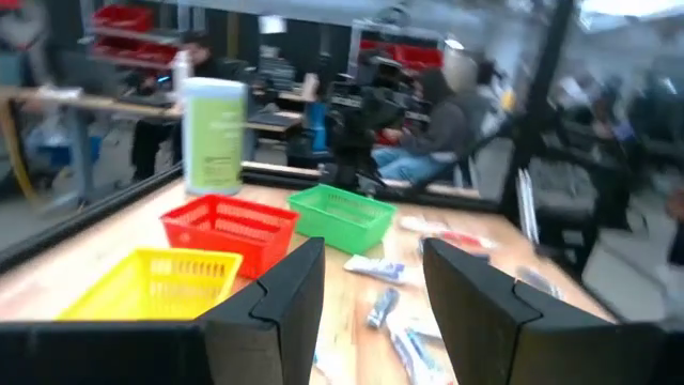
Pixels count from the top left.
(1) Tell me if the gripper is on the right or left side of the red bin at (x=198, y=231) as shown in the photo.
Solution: right
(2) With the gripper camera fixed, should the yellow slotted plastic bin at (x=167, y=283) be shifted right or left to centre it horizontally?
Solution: right
